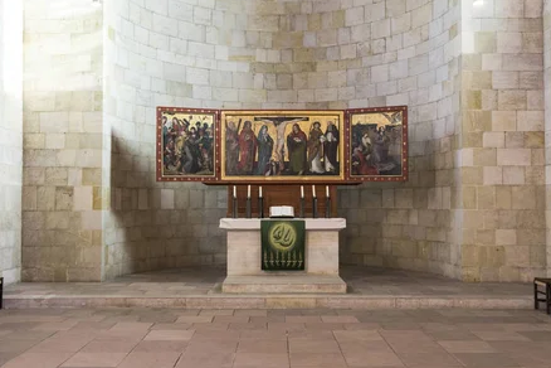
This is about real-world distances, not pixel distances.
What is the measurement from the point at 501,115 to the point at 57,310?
8936 mm

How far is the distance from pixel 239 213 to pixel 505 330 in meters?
5.83

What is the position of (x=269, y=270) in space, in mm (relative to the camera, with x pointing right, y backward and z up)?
(-105, -10319, -1569)

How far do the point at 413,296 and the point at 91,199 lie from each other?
6394mm

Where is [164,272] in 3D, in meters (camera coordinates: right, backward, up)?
(-2.48, -12.60, -1.97)

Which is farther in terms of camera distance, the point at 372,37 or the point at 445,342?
the point at 372,37

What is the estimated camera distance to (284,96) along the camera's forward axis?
14945mm

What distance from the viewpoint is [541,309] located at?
9.01 m

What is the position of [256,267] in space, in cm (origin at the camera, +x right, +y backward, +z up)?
(-36, -1040, -153)

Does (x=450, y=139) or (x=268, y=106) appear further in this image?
(x=268, y=106)

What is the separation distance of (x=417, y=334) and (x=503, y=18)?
715 centimetres

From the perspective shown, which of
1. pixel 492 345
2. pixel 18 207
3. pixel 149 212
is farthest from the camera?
pixel 149 212

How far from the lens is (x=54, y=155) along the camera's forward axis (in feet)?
36.9

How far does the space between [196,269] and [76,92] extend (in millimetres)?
4872

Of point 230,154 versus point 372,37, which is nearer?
point 230,154

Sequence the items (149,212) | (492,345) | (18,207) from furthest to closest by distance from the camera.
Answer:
(149,212) > (18,207) > (492,345)

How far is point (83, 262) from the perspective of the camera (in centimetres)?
1112

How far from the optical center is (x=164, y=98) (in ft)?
44.5

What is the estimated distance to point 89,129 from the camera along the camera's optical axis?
441 inches

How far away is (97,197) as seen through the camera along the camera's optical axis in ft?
36.7

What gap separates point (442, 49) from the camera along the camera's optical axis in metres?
12.4

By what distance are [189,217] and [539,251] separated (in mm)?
7881

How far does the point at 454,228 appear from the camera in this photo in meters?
11.7
